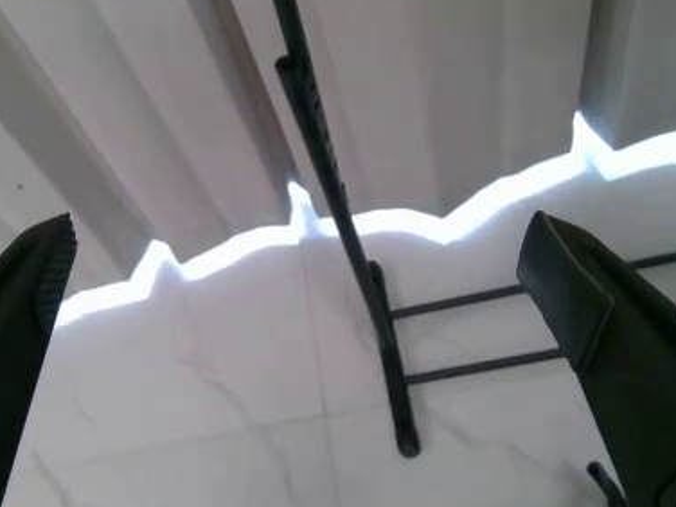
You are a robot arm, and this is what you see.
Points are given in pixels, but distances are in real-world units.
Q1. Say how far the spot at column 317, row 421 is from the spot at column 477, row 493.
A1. approx 0.293 m

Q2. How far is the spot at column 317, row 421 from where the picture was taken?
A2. It's about 1.095 m away.

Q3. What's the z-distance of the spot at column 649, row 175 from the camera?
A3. Approximately 1.254 m.

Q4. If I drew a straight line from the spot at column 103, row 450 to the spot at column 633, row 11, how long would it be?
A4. 1.230 m

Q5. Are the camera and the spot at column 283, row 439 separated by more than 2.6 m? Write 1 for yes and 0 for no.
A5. 0

